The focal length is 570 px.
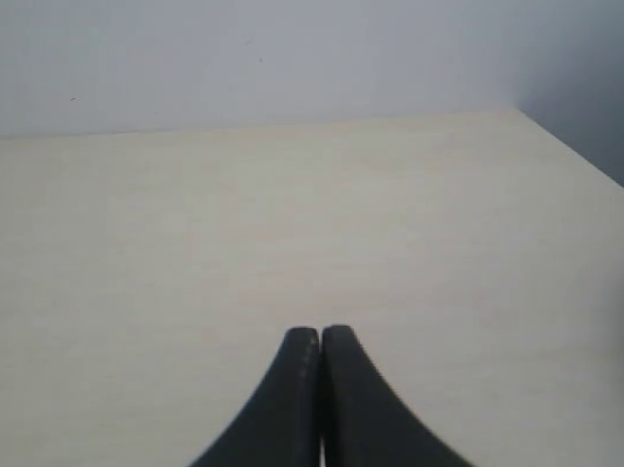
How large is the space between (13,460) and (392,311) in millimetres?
251

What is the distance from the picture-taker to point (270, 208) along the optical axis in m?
0.54

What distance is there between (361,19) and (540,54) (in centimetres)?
24.2

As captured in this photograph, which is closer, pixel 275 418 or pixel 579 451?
pixel 275 418

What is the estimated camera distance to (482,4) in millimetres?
666

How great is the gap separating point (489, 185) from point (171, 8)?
0.38 m

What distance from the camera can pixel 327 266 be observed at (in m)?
0.47

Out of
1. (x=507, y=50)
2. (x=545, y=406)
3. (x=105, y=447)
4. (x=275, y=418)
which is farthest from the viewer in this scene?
(x=507, y=50)

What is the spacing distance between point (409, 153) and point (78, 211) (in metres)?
0.35

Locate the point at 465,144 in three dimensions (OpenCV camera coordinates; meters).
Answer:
(0.181, -0.105, 0.675)

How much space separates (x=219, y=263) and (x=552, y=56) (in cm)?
52.1

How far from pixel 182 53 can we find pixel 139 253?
0.888 feet

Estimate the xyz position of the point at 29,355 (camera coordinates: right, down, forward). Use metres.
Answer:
(-0.182, 0.079, 0.379)

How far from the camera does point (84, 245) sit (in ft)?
1.58

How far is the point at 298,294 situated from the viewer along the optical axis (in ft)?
1.43

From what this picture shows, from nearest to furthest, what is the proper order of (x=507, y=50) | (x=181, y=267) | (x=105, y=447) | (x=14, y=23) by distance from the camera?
(x=105, y=447) → (x=181, y=267) → (x=14, y=23) → (x=507, y=50)

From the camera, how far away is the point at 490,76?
726 mm

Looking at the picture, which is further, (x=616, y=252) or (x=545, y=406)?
(x=616, y=252)

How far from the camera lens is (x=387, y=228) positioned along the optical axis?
51.5 cm

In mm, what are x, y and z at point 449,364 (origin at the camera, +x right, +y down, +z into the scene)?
(90, 86, 382)

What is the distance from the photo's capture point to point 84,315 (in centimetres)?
41.2

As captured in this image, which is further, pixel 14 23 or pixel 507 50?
pixel 507 50

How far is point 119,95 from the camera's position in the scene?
652 millimetres
